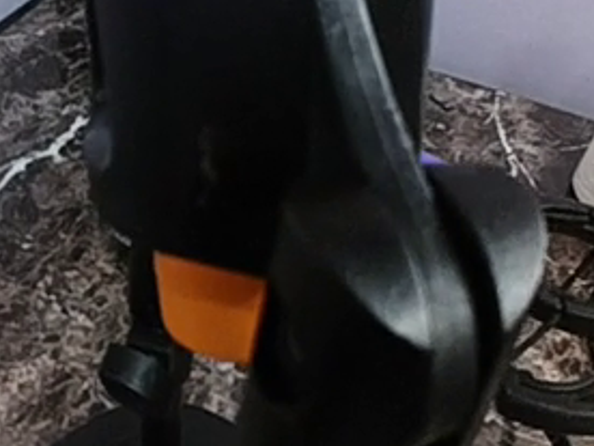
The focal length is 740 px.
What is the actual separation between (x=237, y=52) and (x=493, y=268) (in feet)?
0.091

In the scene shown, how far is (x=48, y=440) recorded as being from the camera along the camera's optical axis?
1.138ft

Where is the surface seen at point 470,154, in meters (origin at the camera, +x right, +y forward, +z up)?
(0.145, 0.606, 0.057)

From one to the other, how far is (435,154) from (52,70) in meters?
0.336

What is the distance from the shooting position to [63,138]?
538 mm

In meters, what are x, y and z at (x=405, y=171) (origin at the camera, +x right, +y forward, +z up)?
(0.008, 0.057, 0.004)

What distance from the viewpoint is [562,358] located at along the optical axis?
0.447 m

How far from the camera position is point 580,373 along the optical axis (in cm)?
43.8

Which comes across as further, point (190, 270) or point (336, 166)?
point (190, 270)

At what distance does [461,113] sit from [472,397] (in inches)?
24.73

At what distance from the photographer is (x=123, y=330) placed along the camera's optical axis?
1.347 feet

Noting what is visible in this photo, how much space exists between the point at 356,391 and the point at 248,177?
2.2 cm

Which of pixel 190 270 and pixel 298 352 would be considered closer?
pixel 298 352

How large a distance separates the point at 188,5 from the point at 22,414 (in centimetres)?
34.4

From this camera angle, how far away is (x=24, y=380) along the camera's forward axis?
0.372m

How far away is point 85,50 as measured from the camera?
64.5cm

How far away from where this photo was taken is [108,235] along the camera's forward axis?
46.7 centimetres

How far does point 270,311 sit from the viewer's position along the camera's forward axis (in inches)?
2.42

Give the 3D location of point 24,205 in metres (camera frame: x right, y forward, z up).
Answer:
(-0.184, 0.476, 0.012)

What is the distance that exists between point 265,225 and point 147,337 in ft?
0.530

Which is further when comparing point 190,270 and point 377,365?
point 190,270
